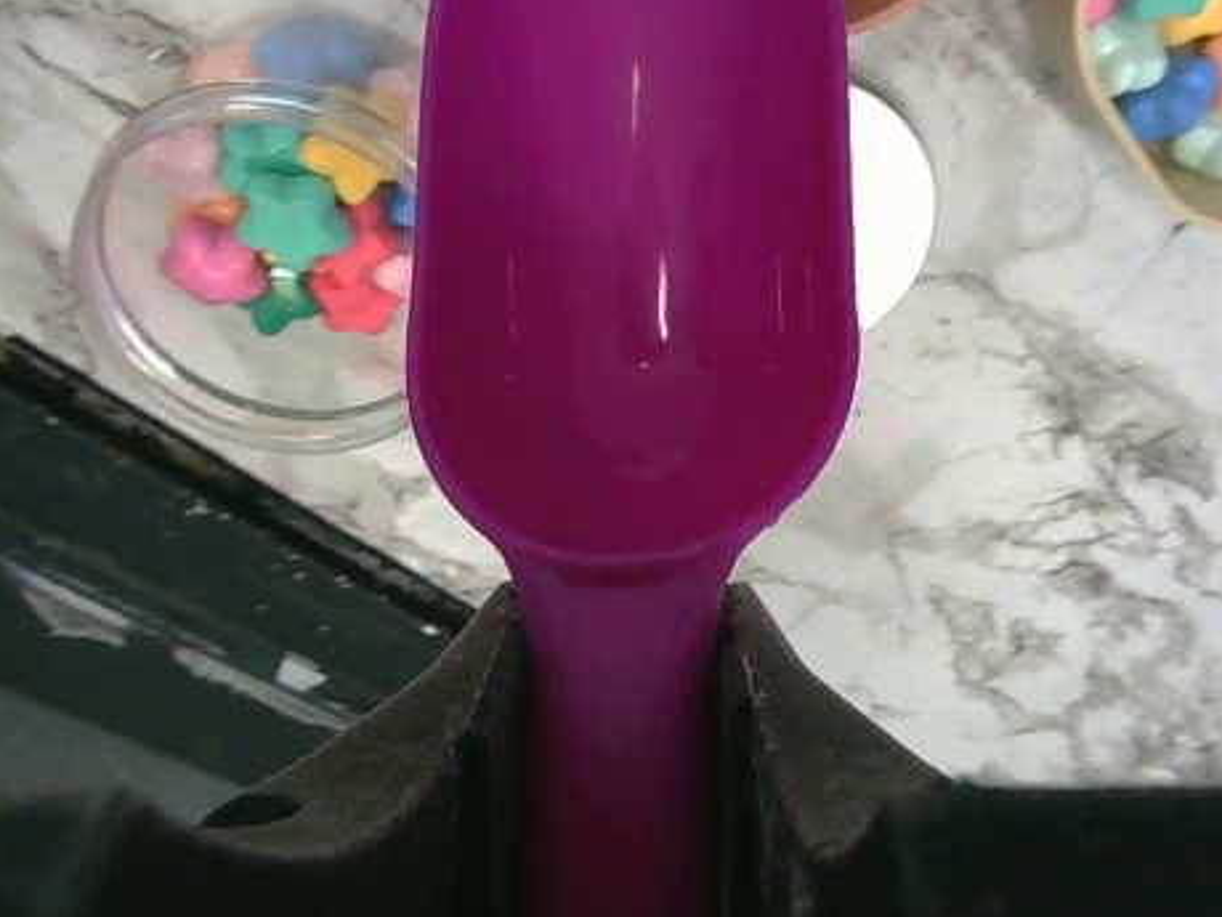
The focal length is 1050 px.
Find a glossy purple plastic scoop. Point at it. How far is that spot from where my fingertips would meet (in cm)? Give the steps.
Where the fingertips would meet: at (642, 604), depth ≈ 14.9 cm
Glossy purple plastic scoop: at (636, 320), depth ≈ 14.6 cm
Ahead = object depth - fingertip depth = 14.6 - 14.9 = -0.3 cm
Right of the fingertips ≈ -0.1 cm
Down from the fingertips ≈ -4.0 cm
Total distance = √(ahead² + right² + down²) = √((-0.3)² + (-0.1)² + (-4.0)²) = 4.0 cm
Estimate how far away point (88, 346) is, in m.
0.29
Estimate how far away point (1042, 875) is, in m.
0.03
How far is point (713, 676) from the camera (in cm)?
12.1
